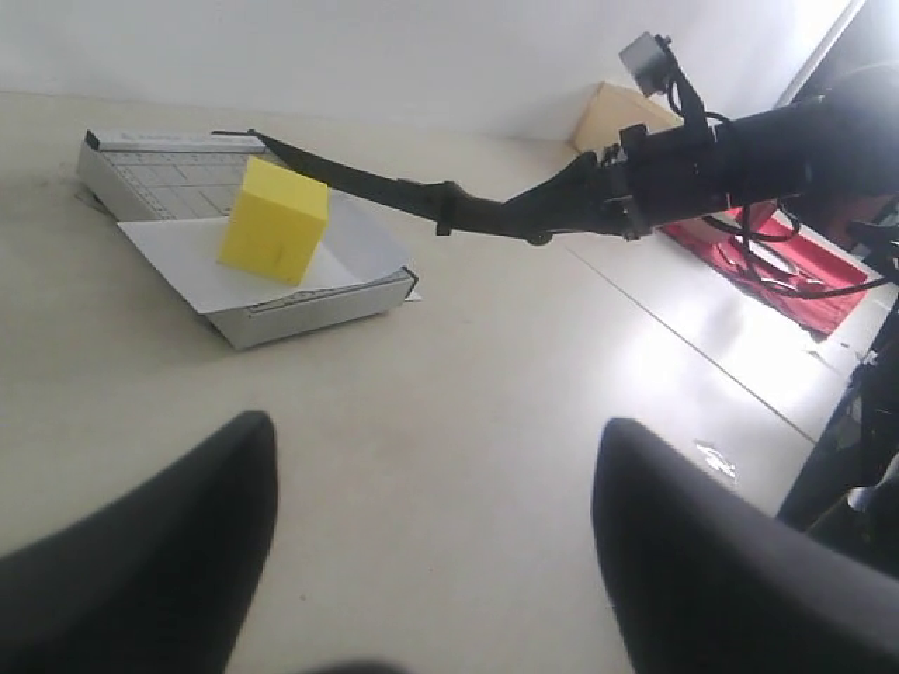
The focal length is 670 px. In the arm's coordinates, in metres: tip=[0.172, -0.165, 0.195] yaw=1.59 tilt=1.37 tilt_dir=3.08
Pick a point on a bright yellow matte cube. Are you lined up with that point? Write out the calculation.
Bright yellow matte cube: pixel (278, 216)
Spot straight below the gripper: below the image
Error right in the image ~ -0.050 m
Error up in the image ~ 0.339 m
Image right, in the arm's axes = (cos(yaw), sin(yaw)) = (cos(1.59), sin(1.59)) = (-0.019, 1.000)
Image up, in the arm's axes = (-sin(yaw), cos(yaw)) = (-1.000, -0.019)
Move = error right * image right + error up * image up = -0.050 * (-0.019, 1.000) + 0.339 * (-1.000, -0.019) = (-0.338, -0.056) m
Target = tip + move = (0.172, -0.165) + (-0.338, -0.056) = (-0.166, -0.221) m
Distance to move = sqrt((-0.338)**2 + (-0.056)**2) = 0.343 m
Lined up (within 0.02 m)? 0.343 >= 0.02, so no
